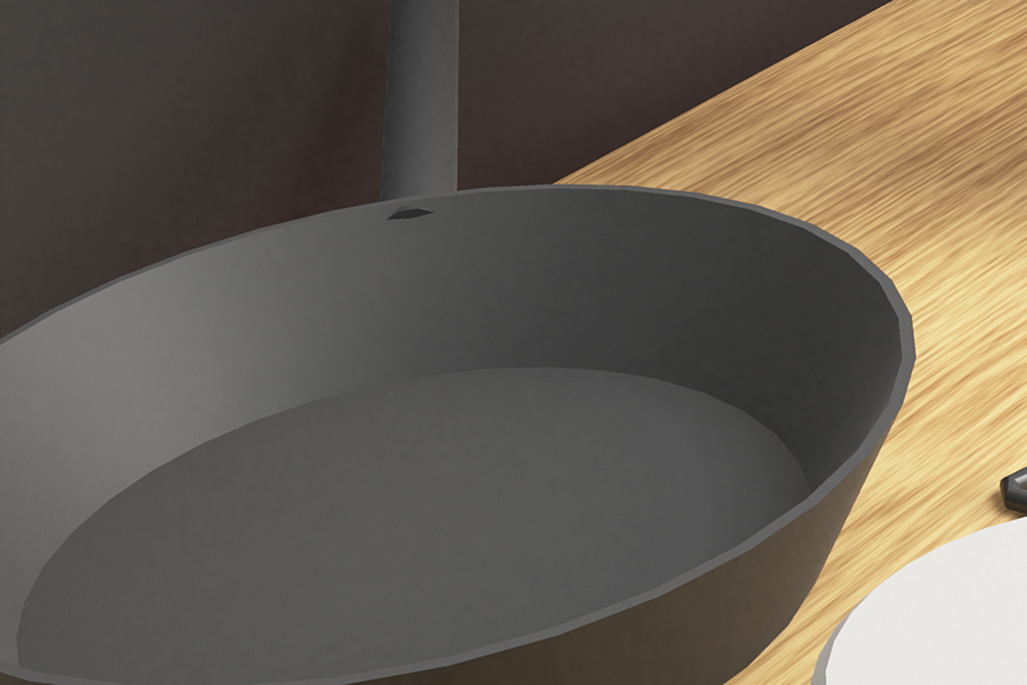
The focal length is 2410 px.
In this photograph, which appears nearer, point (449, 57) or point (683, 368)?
point (683, 368)

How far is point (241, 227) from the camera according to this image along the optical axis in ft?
2.60

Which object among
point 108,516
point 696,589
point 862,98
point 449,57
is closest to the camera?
point 696,589

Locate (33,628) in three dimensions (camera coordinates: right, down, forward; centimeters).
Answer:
(-11.1, 6.6, 55.5)

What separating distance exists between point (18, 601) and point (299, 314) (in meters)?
0.12

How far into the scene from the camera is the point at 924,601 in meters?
0.27

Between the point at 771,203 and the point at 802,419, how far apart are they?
0.541ft

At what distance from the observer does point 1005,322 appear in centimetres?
62.3

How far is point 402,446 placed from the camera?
608 millimetres

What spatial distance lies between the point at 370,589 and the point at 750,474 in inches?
3.68

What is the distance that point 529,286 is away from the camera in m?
0.64

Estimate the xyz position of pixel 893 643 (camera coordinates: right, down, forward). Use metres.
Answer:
(0.041, 0.032, 0.259)

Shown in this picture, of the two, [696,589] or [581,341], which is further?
[581,341]

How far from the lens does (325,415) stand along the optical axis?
63.2 centimetres

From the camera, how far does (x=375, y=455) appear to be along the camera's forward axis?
23.84 inches

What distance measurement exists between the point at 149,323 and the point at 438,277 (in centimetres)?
7.8

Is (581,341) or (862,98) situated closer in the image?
(581,341)

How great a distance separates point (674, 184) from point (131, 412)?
0.21m

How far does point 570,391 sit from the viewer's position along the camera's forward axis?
620 mm

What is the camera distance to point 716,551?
0.54 metres

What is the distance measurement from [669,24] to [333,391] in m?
0.33

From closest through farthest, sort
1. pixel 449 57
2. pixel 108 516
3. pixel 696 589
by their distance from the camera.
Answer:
pixel 696 589, pixel 108 516, pixel 449 57

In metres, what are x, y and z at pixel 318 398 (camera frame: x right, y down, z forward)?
(-0.052, 0.015, 0.641)
